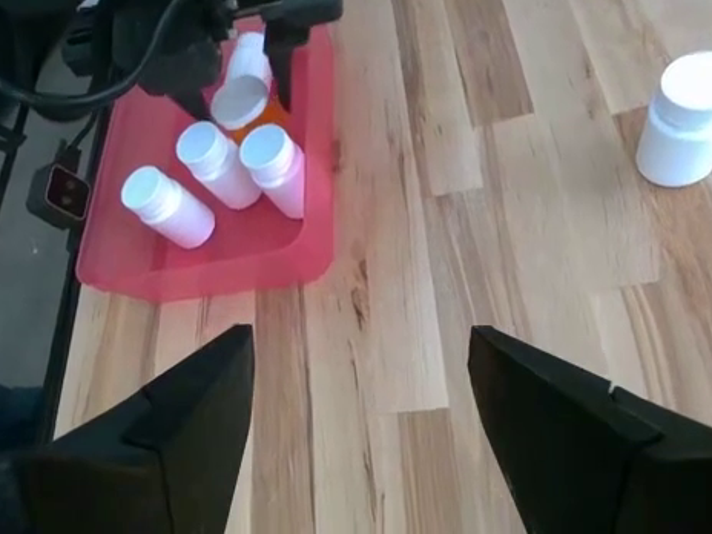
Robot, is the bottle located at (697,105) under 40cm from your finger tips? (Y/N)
Y
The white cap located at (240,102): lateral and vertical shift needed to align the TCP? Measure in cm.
Correction is 7.2cm left and 3.4cm up.
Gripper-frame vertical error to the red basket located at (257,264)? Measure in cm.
It's 6.3cm down.
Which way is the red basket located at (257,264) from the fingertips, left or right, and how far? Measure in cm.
5.4cm left to line up with the red basket.
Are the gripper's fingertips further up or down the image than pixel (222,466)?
The gripper's fingertips are further up in the image.
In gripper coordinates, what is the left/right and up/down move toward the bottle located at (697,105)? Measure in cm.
It's 17.0cm right and 4.1cm up in the gripper's frame.
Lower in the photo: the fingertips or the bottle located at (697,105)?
In the photo, the fingertips appear lower than the bottle located at (697,105).
